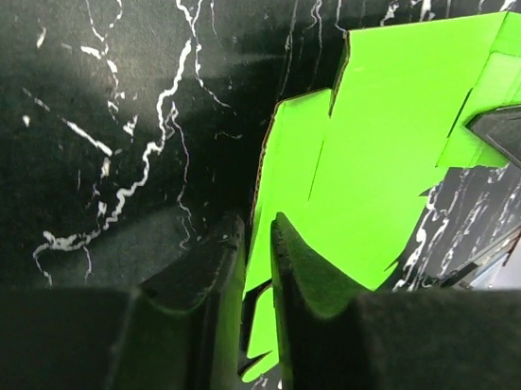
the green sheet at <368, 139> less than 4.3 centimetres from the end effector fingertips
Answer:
No.
